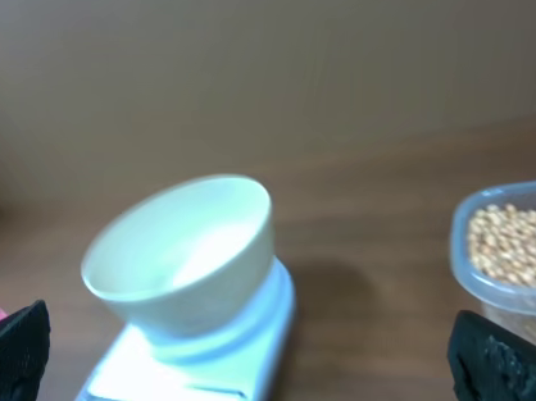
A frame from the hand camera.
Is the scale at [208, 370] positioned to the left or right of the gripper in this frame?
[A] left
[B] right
A
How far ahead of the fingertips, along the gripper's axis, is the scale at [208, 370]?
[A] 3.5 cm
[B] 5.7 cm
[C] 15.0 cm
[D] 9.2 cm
C
